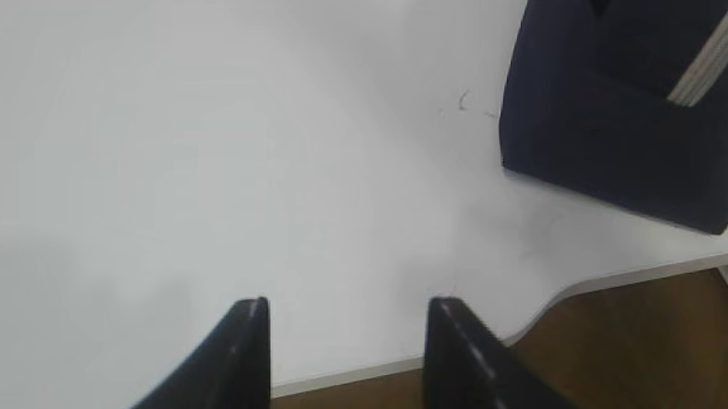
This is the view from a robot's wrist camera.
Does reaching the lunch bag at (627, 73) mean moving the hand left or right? Right for the lunch bag at (627, 73).
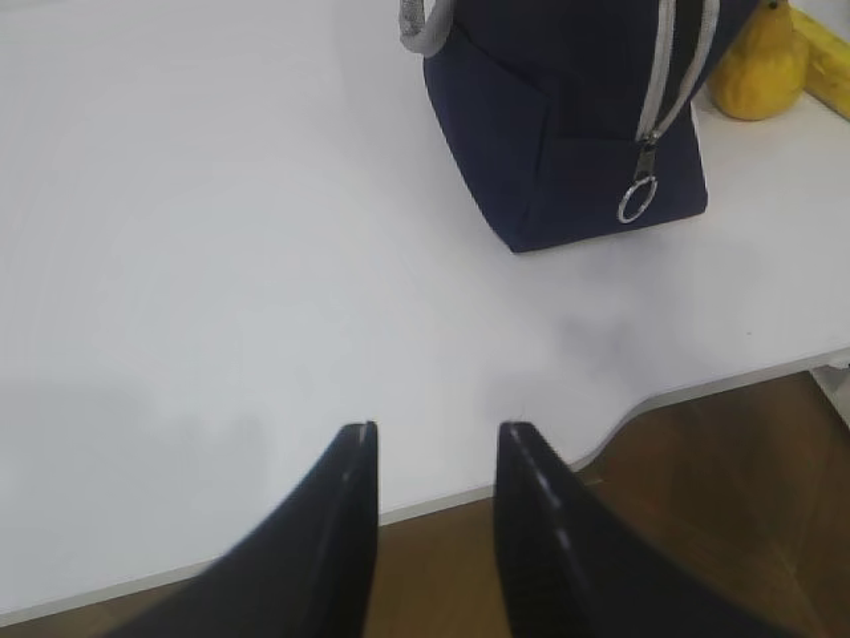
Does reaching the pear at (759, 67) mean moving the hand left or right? Right for the pear at (759, 67).
